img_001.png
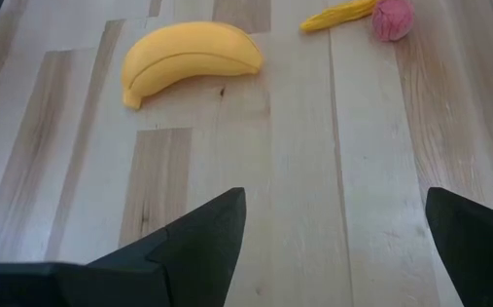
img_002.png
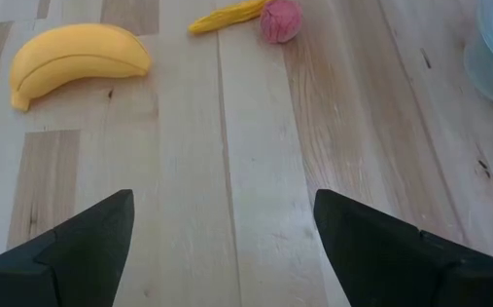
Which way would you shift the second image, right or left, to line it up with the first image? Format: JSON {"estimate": "right"}
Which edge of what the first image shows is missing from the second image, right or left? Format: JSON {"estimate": "left"}
